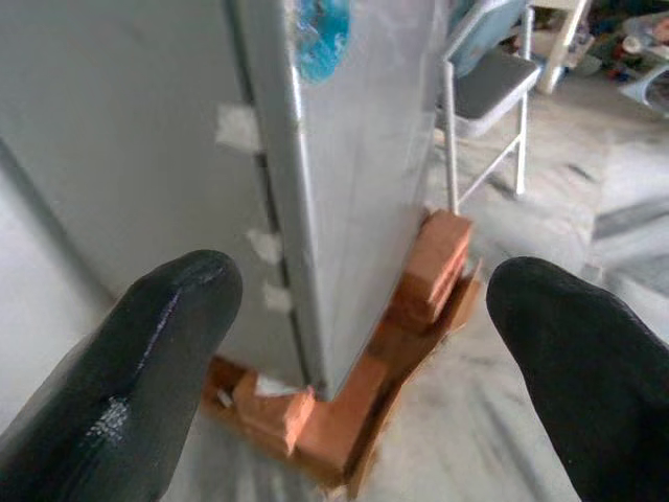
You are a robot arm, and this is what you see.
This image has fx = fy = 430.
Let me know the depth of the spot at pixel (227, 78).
Approximately 292mm
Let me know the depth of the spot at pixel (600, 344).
Approximately 68mm
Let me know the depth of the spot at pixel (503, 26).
Approximately 926mm
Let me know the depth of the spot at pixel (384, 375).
Approximately 813mm
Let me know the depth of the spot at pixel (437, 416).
Approximately 816mm
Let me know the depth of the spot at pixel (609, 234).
Approximately 1147mm
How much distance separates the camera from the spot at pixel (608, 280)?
Approximately 1035mm
